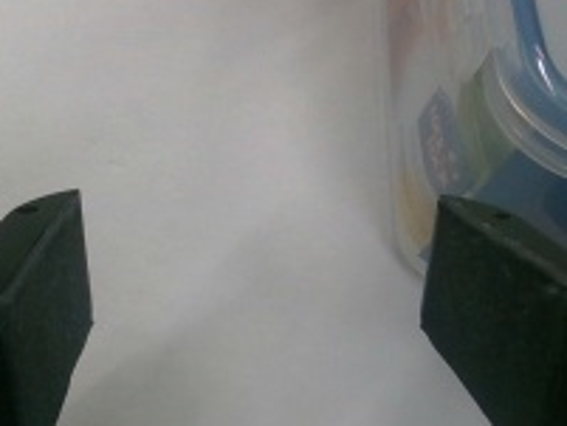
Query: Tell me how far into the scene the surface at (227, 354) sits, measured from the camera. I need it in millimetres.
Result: around 140 mm
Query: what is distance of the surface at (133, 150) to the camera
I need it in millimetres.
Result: around 167 mm
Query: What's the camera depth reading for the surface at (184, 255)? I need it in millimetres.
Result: around 152 mm
